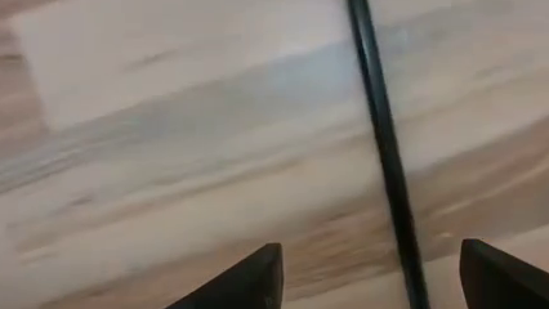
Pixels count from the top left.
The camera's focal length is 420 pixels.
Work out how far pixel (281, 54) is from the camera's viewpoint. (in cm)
15.2 cm

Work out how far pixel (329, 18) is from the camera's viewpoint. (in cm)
14.9 cm

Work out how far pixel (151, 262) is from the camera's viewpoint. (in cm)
16.1 cm

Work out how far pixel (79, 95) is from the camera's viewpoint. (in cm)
16.3 cm

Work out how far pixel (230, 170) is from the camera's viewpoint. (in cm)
15.6 cm

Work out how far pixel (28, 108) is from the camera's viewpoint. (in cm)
16.6 cm

